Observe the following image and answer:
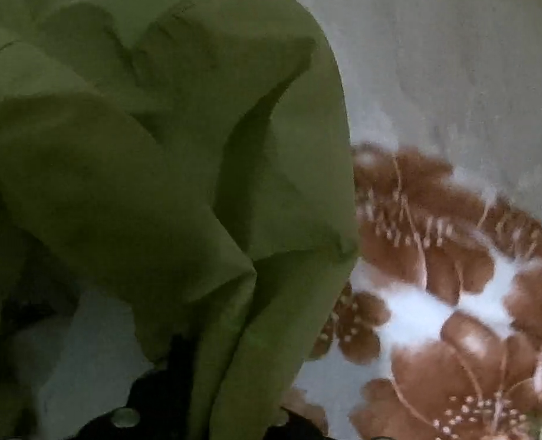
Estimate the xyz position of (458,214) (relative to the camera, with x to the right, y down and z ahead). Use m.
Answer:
(0.182, -0.010, 0.316)

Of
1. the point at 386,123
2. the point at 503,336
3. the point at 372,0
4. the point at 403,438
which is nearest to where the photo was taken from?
the point at 403,438

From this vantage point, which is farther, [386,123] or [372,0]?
[386,123]

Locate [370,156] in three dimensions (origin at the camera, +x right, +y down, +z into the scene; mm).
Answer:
(105, -66, 363)

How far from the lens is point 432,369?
24.9cm

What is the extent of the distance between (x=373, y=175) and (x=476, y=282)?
14.4cm

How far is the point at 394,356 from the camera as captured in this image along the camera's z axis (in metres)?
0.258

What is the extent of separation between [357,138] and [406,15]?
144mm

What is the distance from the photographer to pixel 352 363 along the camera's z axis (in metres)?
0.256

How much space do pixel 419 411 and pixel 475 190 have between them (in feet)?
0.687

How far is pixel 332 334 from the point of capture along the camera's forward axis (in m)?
0.272

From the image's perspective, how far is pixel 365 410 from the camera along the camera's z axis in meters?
0.234

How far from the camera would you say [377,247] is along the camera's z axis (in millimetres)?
317

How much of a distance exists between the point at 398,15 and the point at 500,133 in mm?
149

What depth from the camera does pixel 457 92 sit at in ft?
1.009

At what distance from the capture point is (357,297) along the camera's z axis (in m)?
0.290

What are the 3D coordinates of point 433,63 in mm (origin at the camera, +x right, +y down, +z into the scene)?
(162, -152, 303)

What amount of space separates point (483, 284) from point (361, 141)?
18.9 cm

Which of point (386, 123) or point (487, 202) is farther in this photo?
point (386, 123)

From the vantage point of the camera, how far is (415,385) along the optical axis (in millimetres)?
243

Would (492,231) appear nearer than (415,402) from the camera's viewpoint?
No

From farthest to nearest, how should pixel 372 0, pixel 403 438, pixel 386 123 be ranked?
pixel 386 123, pixel 372 0, pixel 403 438

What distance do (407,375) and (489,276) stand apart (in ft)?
0.403
